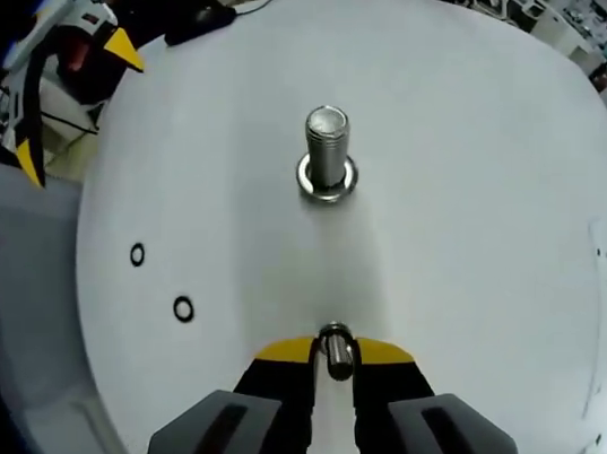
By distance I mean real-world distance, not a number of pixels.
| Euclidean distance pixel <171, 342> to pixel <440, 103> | 29 centimetres |
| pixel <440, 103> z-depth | 17 centimetres |
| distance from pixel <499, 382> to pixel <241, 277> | 21 centimetres |
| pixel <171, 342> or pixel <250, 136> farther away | Pixel <250, 136> |
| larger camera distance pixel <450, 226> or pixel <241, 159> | Pixel <241, 159> |
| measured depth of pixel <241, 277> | 15 centimetres |
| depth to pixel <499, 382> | 11 centimetres |
